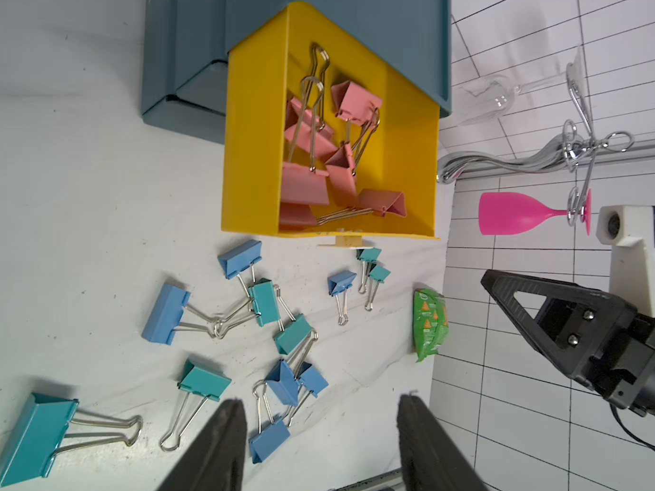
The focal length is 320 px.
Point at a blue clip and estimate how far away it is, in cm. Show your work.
Location: (237, 259)
Edge pixels: (222, 268), (260, 248)
Apparent size = sqrt((260 - 222)**2 + (268 - 248)**2) = 43 px
True size ~ 5.2 cm
Distance from the camera = focal length * true size / apparent size = 320 * 5.2 / 43 = 38.7 cm
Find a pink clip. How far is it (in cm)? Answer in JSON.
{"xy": [355, 101], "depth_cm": 27.0}
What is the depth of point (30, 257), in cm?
24.7
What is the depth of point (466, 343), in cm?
81.8
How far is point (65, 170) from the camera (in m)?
0.263
